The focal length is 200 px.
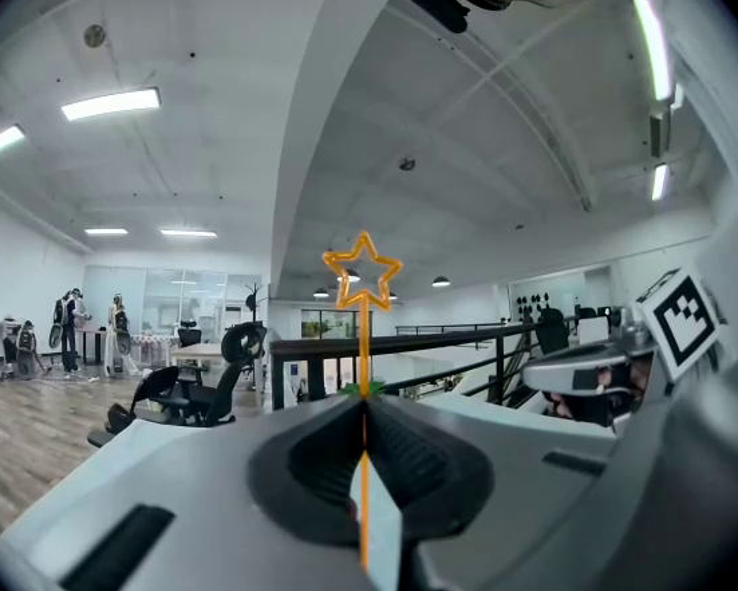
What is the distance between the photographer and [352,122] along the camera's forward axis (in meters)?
2.076

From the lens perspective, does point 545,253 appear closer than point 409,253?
Yes

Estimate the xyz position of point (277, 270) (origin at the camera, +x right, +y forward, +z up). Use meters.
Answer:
(-1.756, 3.672, 0.493)

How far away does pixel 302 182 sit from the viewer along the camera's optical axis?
1.410 metres

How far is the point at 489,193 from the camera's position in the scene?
3.419 meters

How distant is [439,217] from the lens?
14.327ft

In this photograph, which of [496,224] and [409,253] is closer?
[496,224]

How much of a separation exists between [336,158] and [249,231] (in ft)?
10.109

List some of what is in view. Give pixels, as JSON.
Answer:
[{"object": "orange star stick", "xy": [363, 304]}]

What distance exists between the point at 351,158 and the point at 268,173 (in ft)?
4.784

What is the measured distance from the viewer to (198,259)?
379.1cm

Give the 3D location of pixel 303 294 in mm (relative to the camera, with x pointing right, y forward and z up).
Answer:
(-2167, 6463, 44)

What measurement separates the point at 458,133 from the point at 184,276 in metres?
5.859

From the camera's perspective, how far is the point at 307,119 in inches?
34.17

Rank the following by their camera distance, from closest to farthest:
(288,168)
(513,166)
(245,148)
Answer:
(288,168) → (245,148) → (513,166)

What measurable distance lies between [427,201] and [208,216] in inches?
188.95

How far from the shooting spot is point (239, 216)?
3894 mm

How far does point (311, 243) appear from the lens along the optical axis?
17.188ft
